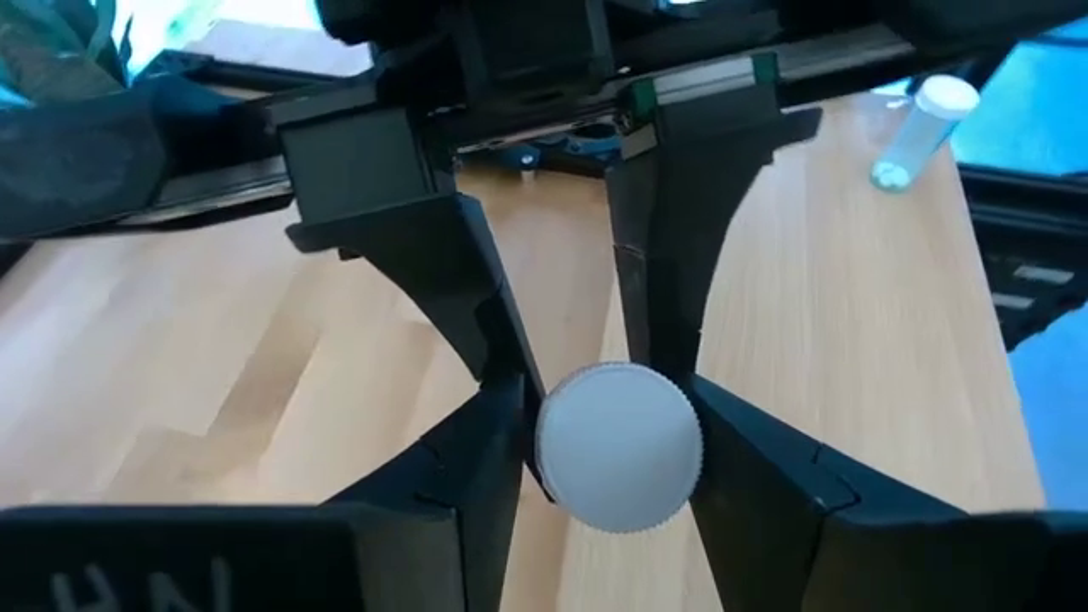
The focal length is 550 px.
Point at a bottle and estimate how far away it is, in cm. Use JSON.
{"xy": [946, 101], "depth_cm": 27.8}
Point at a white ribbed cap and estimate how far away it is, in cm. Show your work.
Location: (617, 425)
Endpoints: (618, 362), (618, 531)
Size in pixels = 531 - 362 = 169 px
True size ≈ 2.8 cm
Depth = focal length · true size / size in pixels = 550 · 2.8 / 169 = 9.1 cm
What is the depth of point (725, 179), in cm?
10.2
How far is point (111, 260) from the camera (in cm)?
47.8
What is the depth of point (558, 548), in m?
0.357
